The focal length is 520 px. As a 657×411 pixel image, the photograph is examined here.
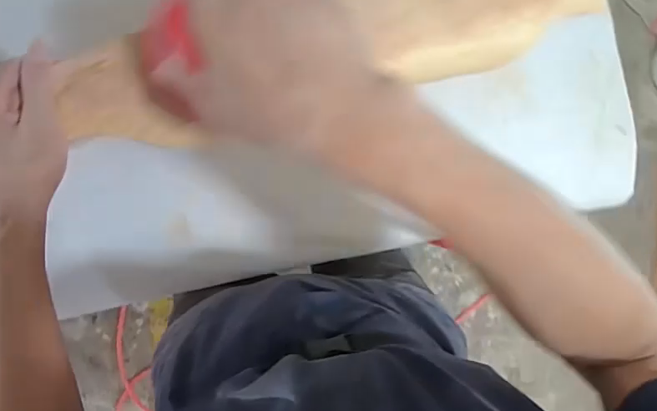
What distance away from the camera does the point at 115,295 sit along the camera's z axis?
1.957ft

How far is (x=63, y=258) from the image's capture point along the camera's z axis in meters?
0.558

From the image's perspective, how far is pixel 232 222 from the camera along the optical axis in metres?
0.625

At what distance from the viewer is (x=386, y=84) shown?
25.7 centimetres

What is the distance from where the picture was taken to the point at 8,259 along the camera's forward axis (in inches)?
12.52

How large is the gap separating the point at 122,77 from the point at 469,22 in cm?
27.0

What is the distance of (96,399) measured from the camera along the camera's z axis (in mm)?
1276

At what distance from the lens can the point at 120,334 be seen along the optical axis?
128.0 centimetres

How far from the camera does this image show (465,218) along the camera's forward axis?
9.97 inches

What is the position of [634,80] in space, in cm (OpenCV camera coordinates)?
(98.4, -44.3, 143.4)

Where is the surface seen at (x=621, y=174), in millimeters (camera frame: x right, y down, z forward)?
(431, -58, 674)

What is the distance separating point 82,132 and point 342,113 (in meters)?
0.209

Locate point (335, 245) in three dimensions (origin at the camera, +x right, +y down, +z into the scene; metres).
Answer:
(0.009, 0.051, 0.659)

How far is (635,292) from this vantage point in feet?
0.871
